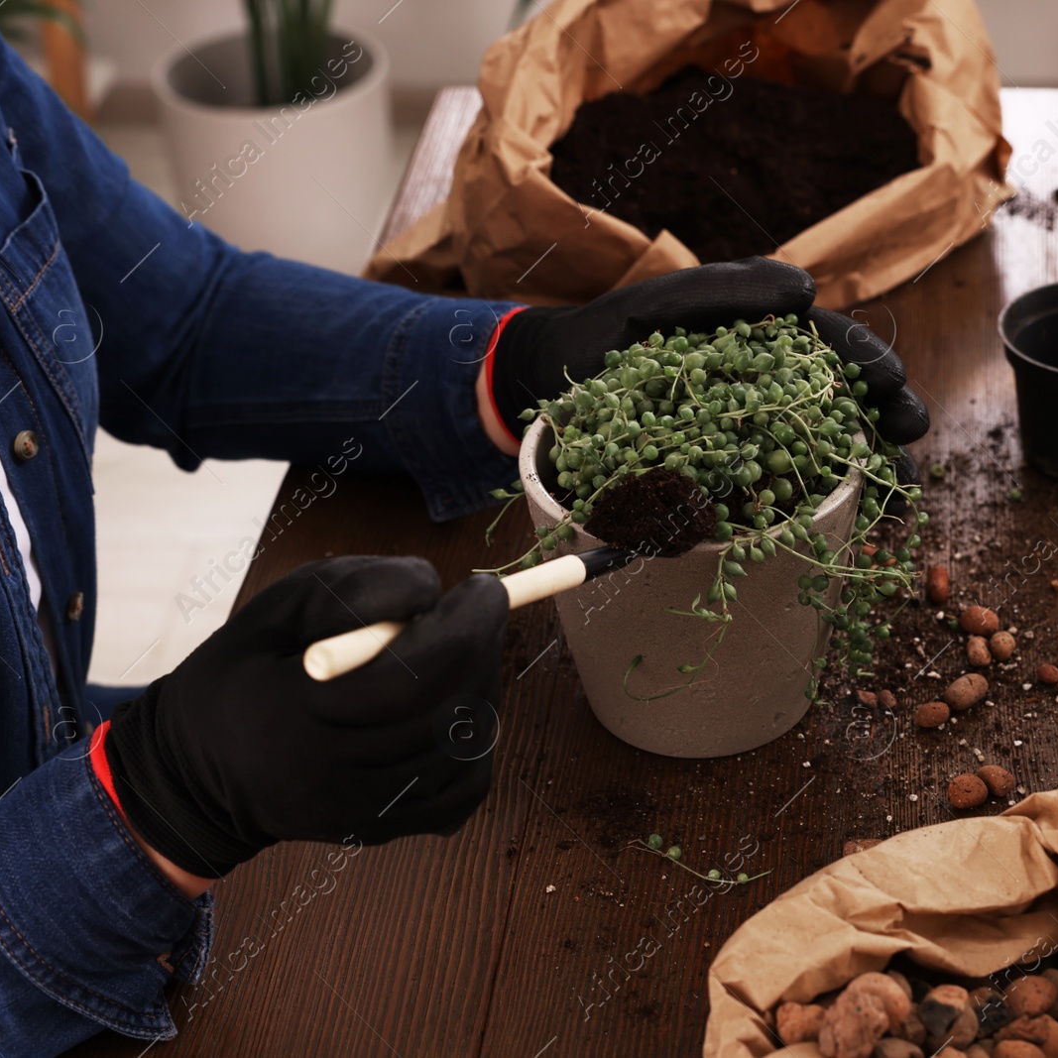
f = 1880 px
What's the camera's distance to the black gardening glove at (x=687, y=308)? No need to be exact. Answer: Estimated at 84cm.
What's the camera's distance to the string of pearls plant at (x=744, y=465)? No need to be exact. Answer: Estimated at 73cm.
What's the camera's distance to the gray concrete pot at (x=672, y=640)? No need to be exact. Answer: Estimated at 78cm.
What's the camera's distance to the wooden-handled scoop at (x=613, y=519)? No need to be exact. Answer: Estimated at 73cm.
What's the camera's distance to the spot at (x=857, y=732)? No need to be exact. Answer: Estimated at 83cm.
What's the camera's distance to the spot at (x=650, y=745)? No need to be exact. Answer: Estimated at 83cm.
